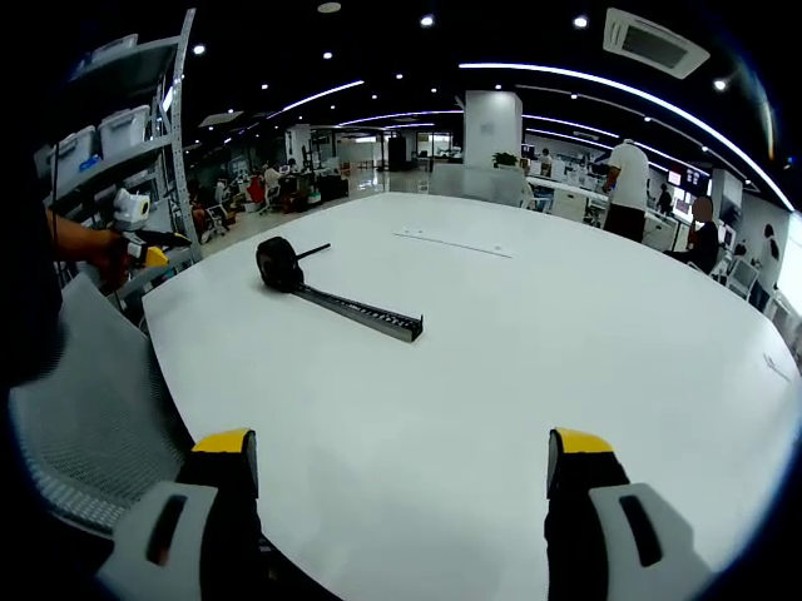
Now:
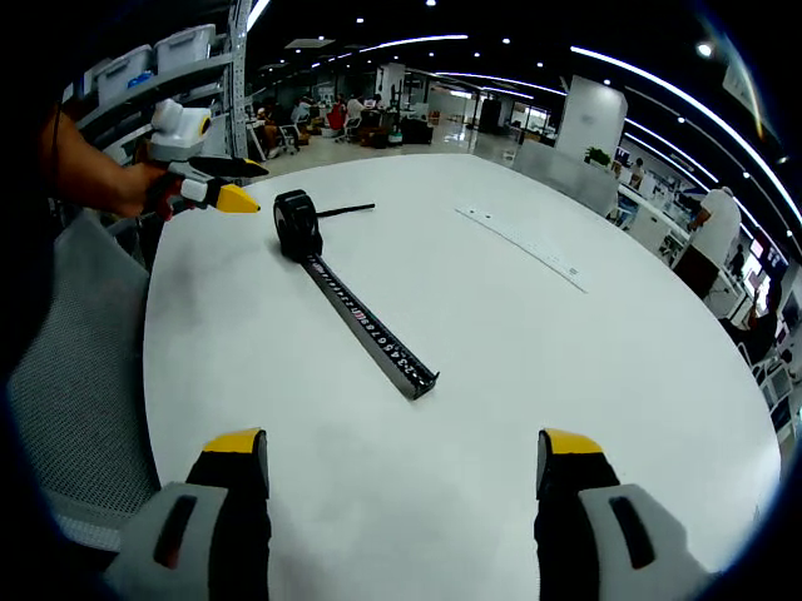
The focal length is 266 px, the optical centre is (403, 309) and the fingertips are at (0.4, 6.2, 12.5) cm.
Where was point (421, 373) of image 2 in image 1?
[411, 322]
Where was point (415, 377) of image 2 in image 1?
[407, 325]
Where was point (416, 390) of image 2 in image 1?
[412, 335]
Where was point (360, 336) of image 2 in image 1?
[357, 318]
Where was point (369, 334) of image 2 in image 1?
[364, 315]
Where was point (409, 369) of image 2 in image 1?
[401, 323]
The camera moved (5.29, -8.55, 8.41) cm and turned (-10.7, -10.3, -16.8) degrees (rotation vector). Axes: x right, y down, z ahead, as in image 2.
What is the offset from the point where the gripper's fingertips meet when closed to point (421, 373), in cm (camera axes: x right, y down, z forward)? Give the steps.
In image 1: (411, 322)
Lens distortion: small
Without the rotation = (411, 322) rotated by (10.7, 10.3, 16.8) degrees = (462, 281)
Disparity in y = 281 − 373 = -92 px
Pixels from centre = 281 − 309 = -28 px
Depth = (focal length × move down − pixels from centre × move ahead) / disparity = (266 × (-8.55) − (-28) × 8.41) / (-92) = (-2274.3 − (-235.48)) / (-92) = -2038.82 / (-92) = 22.2 cm
Right of the camera ≈ 1.6 cm
Down from the camera ≈ 5.5 cm
From the fingertips = (right, down, depth) − fingertips = (1.6, 5.5, 22.2) − (0.4, 6.2, 12.5) = (1.2, -0.7, 9.7) cm
Would closing now pinch that exact spot? no
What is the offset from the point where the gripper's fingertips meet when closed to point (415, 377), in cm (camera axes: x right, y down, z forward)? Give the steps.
In image 1: (407, 325)
Lens distortion: small
Without the rotation = (407, 325) rotated by (10.7, 10.3, 16.8) degrees = (458, 283)
Disparity in y = 283 − 377 = -94 px
Pixels from centre = 283 − 309 = -26 px
Depth = (focal length × move down − pixels from centre × move ahead) / disparity = (266 × (-8.55) − (-26) × 8.41) / (-94) = (-2274.3 − (-218.66)) / (-94) = -2055.64 / (-94) = 21.9 cm
Right of the camera = (x − centre x) × depth / focal length = (415 − 403) × 21.9 / 266 = 1.0 cm
Down from the camera = (y − centre y) × depth / focal length = (377 − 309) × 21.9 / 266 = 5.6 cm
From the fingertips = (right, down, depth) − fingertips = (1.0, 5.6, 21.9) − (0.4, 6.2, 12.5) = (0.6, -0.6, 9.4) cm
Would closing now pinch that exact spot? no
